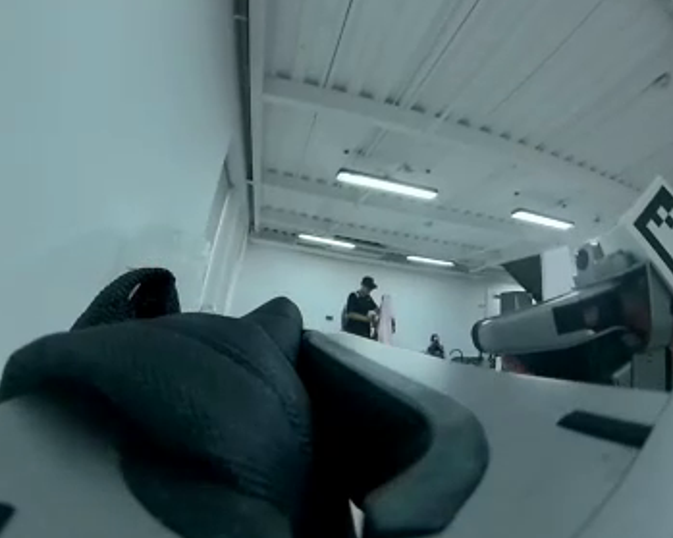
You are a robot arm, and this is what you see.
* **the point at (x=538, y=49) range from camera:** 1.59 meters
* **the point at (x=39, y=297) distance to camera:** 0.52 meters
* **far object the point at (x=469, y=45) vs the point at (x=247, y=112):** the point at (x=247, y=112)
